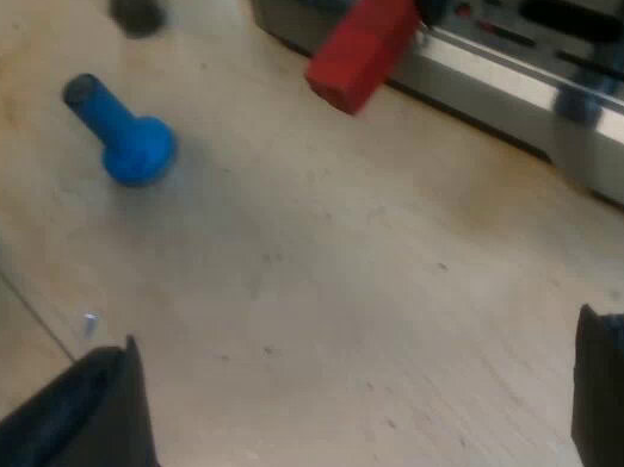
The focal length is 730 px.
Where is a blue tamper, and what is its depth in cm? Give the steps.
Pixel: (123, 129)
Opposite edges: (63, 101), (165, 169)
Size in pixels = √((165 - 63)² + (169 - 101)²) = 123 px
Actual size ≈ 7.4 cm
Depth = focal length × actual size / size in pixels = 730 × 7.4 / 123 = 43.9 cm
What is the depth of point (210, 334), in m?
0.409
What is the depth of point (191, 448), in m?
0.378
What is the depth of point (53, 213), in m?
0.497
